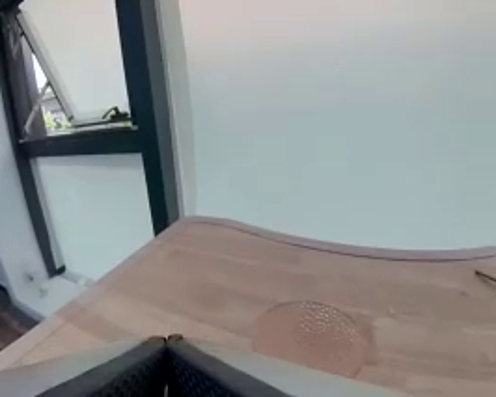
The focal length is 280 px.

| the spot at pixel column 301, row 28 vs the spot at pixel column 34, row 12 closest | spot at pixel column 301, row 28 |
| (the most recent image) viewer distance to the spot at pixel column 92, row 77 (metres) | 1.16 |
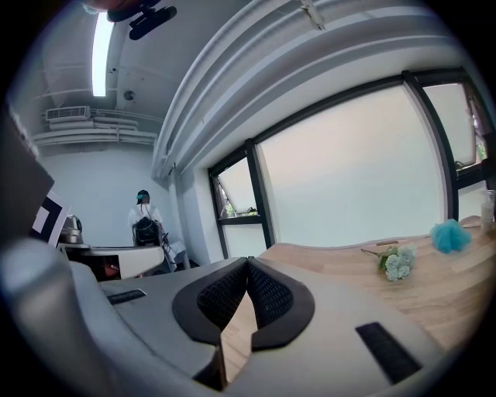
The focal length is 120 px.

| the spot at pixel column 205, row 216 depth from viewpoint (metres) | 1.66 |
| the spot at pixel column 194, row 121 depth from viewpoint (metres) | 0.98 |
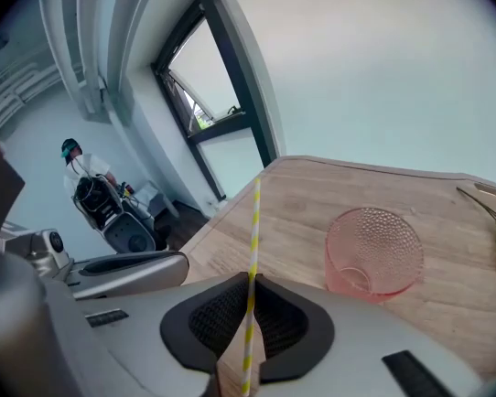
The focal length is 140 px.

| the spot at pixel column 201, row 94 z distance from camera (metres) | 1.15 |
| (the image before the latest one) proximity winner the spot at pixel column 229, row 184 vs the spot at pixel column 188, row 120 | spot at pixel column 188, row 120 |
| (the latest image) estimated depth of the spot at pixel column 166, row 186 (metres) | 1.87 |
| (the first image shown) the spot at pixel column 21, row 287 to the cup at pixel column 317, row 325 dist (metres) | 1.60 |
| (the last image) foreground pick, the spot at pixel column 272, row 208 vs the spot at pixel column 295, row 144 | spot at pixel column 272, row 208 |
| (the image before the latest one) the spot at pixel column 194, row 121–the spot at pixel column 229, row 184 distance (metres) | 1.04 |
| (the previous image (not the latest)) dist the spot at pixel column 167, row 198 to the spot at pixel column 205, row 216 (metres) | 1.10 |
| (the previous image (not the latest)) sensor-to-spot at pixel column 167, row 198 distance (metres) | 2.07 |
